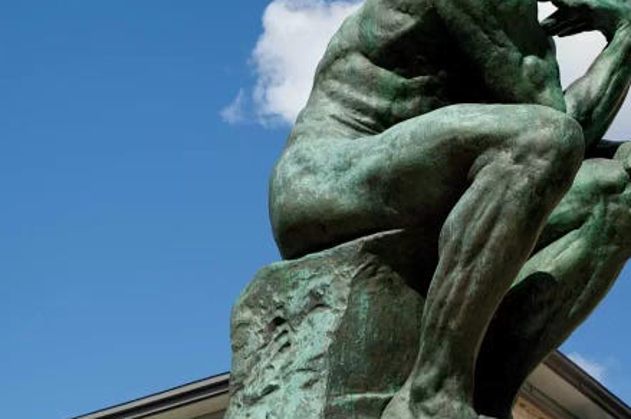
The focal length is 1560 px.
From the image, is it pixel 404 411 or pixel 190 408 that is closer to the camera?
pixel 404 411

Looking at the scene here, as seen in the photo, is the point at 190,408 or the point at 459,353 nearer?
the point at 459,353

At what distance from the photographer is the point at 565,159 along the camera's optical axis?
437cm

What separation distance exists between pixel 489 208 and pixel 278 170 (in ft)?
2.94

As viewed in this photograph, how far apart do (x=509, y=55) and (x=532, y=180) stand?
0.54 metres

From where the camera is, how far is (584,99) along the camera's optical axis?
16.0ft

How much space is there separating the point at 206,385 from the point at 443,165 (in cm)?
2431

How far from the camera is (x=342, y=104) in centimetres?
500

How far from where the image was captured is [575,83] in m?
4.95

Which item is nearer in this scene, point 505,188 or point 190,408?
point 505,188

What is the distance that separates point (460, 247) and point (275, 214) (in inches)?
30.3

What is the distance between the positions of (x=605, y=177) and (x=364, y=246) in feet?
2.65

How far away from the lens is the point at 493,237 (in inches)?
172

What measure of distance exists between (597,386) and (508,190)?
26.2 m

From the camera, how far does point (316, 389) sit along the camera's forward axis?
4580 mm

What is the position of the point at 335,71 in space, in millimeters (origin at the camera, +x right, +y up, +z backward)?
(65, 449, -5054)

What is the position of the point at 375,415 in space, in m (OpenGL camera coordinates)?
(0.18, -0.60, -4.57)

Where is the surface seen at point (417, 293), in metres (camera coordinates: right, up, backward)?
(0.31, -0.25, -4.72)

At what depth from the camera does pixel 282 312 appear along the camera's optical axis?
189 inches

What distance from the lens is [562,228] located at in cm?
488

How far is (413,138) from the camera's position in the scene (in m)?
4.54
